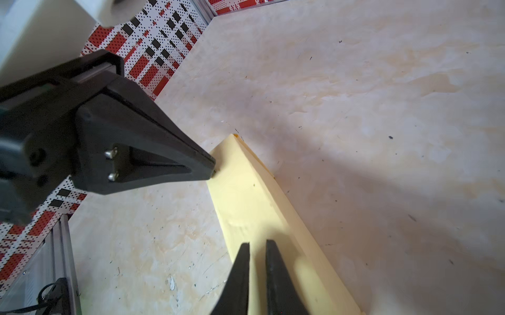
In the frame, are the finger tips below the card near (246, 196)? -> Yep
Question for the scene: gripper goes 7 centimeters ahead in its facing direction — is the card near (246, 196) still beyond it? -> Nope
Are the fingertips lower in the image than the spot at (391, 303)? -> Nope
